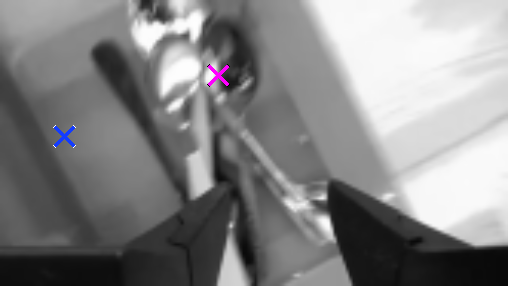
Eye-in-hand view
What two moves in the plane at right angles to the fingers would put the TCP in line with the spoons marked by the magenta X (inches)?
1.3 inches left and 1.7 inches up

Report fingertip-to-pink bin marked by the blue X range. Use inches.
6.2 inches

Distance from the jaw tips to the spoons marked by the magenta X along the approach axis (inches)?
2.3 inches

